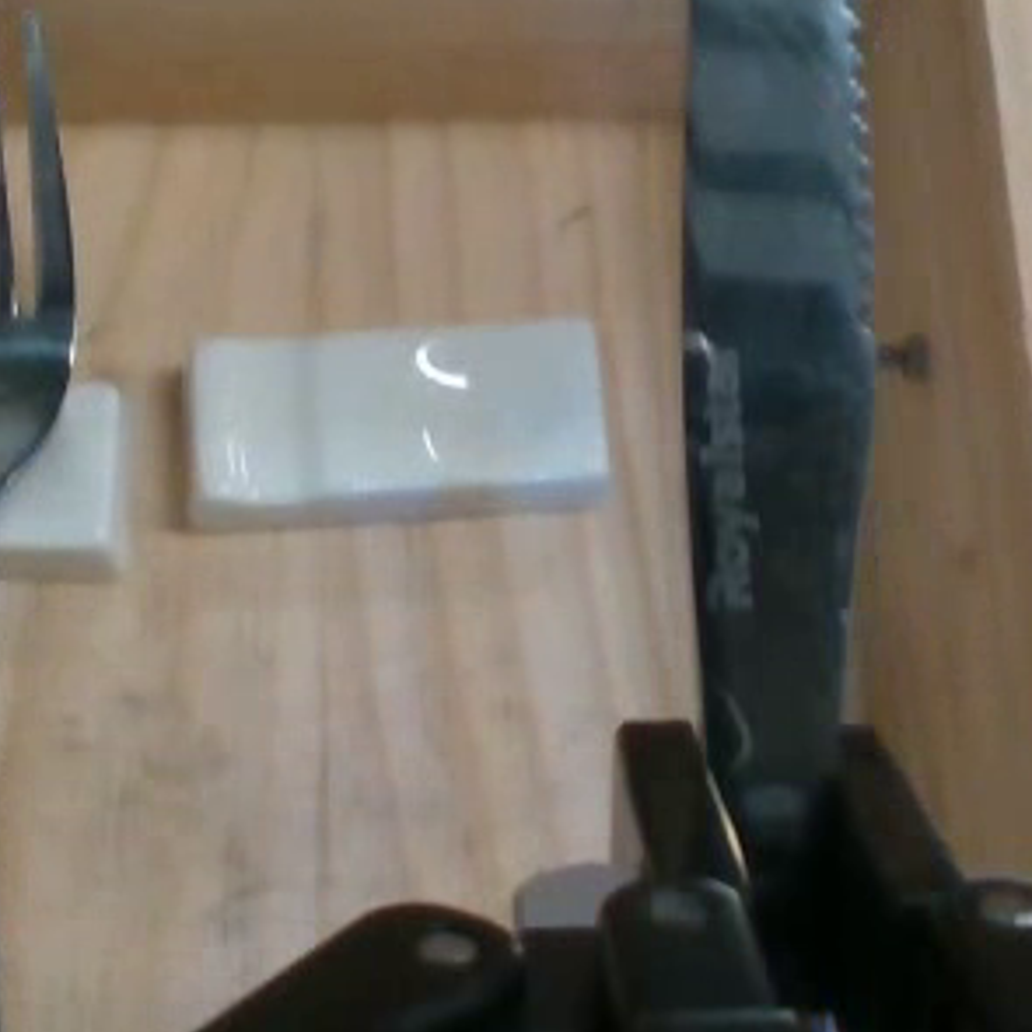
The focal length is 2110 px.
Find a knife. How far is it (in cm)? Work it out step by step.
Pixel: (778, 351)
Edges: (683, 269), (869, 269)
Apparent span = 869 - 683 = 186 px
True span: about 1.5 cm
Distance from the camera = focal length * true span / apparent span = 2110 * 1.5 / 186 = 17.0 cm
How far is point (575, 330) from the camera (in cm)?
38.2
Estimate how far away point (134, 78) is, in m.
0.392
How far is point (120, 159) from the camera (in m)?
0.407
